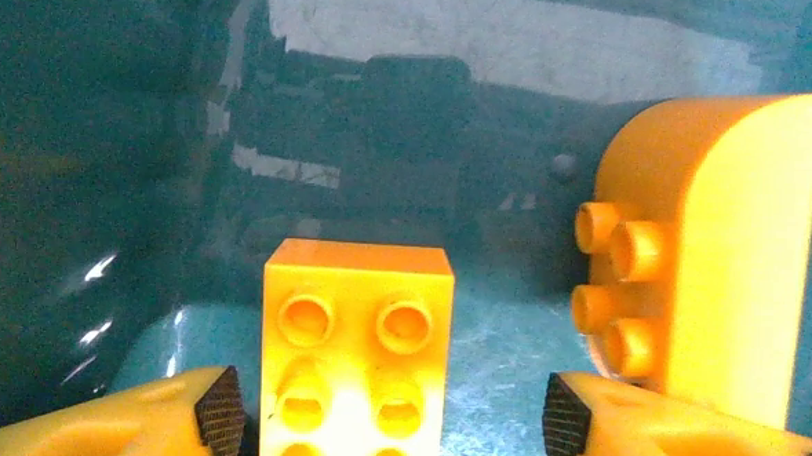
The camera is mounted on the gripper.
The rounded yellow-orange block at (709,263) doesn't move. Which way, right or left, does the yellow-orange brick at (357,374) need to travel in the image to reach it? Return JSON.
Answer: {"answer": "right"}
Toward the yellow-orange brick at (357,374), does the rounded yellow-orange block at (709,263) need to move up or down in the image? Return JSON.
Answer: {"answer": "down"}
